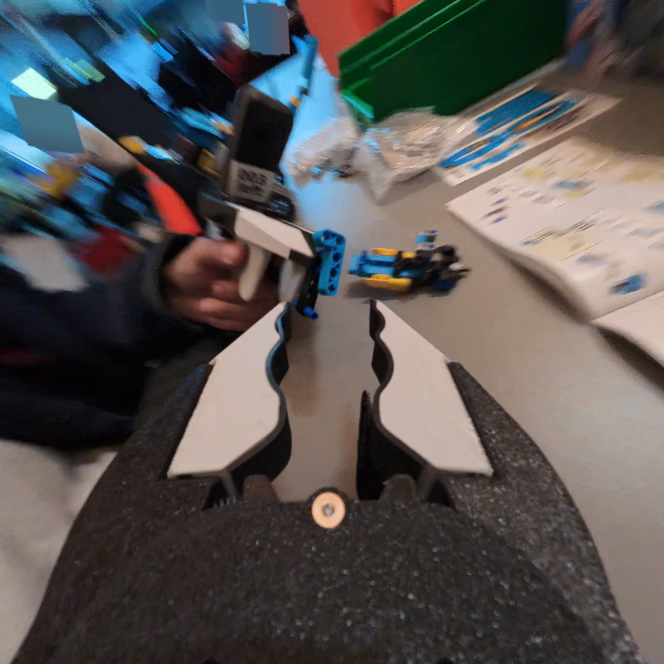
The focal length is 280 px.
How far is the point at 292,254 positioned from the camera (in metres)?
0.15

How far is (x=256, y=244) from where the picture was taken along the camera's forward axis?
167mm

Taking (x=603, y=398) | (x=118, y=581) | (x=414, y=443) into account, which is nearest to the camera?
(x=118, y=581)

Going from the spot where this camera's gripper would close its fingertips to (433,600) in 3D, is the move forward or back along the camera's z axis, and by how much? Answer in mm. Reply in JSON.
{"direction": "back", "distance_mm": 111}

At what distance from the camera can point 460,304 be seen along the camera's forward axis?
0.743 ft

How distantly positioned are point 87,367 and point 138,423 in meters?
0.08

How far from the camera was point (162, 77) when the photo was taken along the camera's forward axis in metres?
2.83

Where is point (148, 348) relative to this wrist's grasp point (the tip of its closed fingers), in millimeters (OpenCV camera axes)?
(-184, 32, 129)

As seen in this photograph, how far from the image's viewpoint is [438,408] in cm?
7.6

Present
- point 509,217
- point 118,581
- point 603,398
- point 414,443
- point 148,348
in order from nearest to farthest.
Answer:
point 118,581
point 414,443
point 603,398
point 509,217
point 148,348

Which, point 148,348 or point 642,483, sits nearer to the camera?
point 642,483

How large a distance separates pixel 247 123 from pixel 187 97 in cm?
379.9

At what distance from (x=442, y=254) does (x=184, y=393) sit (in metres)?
0.23

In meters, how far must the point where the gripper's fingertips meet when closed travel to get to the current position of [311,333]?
0.12

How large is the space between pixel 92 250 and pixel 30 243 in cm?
76.9

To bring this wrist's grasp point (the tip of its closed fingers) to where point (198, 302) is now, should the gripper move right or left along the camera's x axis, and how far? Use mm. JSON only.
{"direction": "left", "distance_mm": 127}

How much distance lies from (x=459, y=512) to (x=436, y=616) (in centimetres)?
1.9

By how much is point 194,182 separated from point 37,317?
999mm

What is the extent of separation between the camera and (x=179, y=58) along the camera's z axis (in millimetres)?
2278

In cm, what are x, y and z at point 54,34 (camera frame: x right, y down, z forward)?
(-376.6, -403.7, 377.5)

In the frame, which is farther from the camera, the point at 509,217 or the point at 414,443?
the point at 509,217

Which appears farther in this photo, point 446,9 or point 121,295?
point 446,9

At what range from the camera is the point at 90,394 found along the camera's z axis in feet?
0.93

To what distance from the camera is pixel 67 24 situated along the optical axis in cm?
378.3

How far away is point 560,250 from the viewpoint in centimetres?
19.8

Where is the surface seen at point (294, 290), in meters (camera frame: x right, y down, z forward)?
(-0.027, -0.030, 0.203)

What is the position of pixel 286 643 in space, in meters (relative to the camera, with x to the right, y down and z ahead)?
(-0.006, 0.042, 0.038)
